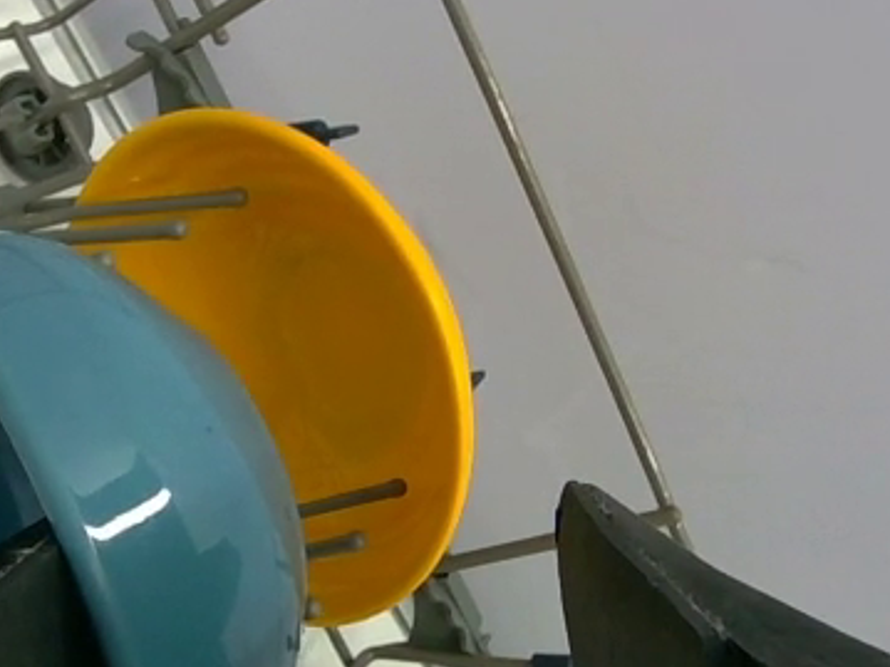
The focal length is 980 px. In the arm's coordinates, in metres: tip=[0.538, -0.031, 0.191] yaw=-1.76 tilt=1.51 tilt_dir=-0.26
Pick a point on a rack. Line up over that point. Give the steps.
Rack: pixel (35, 125)
Where the gripper would land: (300, 523)
Gap right in the picture: about -0.010 m
Gap up in the picture: about 0.161 m
Picture right, in the arm's axes = (cos(yaw), sin(yaw)) = (cos(-1.76), sin(-1.76)) = (-0.188, -0.982)
Picture up, in the arm's axes = (-sin(yaw), cos(yaw)) = (0.982, -0.188)
Move = gap right * picture right + gap up * picture up = -0.010 * (-0.188, -0.982) + 0.161 * (0.982, -0.188) = (0.160, -0.020) m
New position = tip + move = (0.538, -0.031) + (0.160, -0.020) = (0.698, -0.051) m
Distance to move = sqrt(0.160^2 + (-0.020)^2) = 0.161 m
Lined up before moving (within 0.02 m)? 0.161 >= 0.02, so no
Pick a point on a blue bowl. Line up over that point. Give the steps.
Blue bowl: pixel (63, 405)
Where the gripper would land: (300, 523)
Gap right in the picture: about -0.044 m
Gap up in the picture: about 0.001 m
Picture right, in the arm's axes = (cos(yaw), sin(yaw)) = (cos(-1.76), sin(-1.76)) = (-0.188, -0.982)
Picture up, in the arm's axes = (-sin(yaw), cos(yaw)) = (0.982, -0.188)
Move = gap right * picture right + gap up * picture up = -0.044 * (-0.188, -0.982) + 0.001 * (0.982, -0.188) = (0.009, 0.043) m
New position = tip + move = (0.538, -0.031) + (0.009, 0.043) = (0.547, 0.012) m
Distance to move = sqrt(0.009^2 + 0.043^2) = 0.044 m
Lined up before moving (within 0.02 m)? 0.044 >= 0.02, so no
